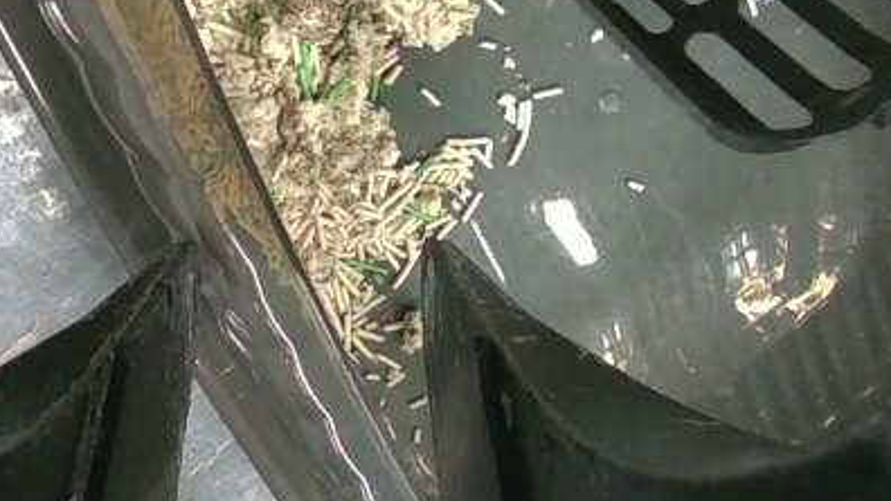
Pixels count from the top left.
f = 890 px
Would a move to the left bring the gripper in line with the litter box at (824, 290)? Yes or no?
no
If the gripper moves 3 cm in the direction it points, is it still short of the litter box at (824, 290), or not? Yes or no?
yes
